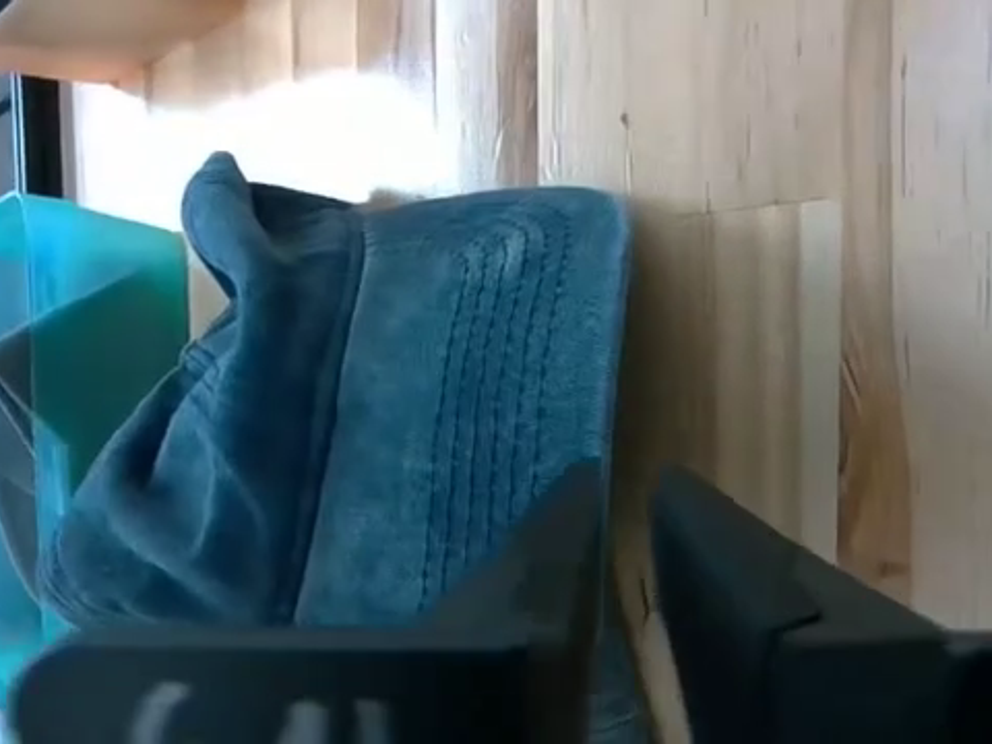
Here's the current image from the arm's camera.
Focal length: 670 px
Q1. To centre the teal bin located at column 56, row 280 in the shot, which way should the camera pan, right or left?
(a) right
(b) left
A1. (b) left

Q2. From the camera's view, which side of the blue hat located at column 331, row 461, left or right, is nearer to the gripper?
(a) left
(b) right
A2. (b) right

